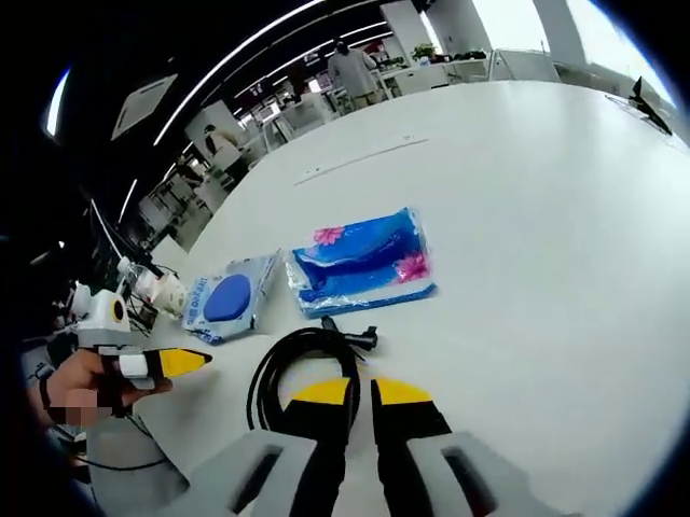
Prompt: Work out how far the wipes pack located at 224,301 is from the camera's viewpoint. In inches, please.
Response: 11.0 inches

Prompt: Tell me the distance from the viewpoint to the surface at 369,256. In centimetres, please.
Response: 20.3 centimetres

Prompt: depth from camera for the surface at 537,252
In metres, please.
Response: 0.147 metres

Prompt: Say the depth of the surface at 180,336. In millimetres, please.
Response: 313 millimetres

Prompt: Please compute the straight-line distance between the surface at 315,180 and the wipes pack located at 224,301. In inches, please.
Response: 11.3 inches

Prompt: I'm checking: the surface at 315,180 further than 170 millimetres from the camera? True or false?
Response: true

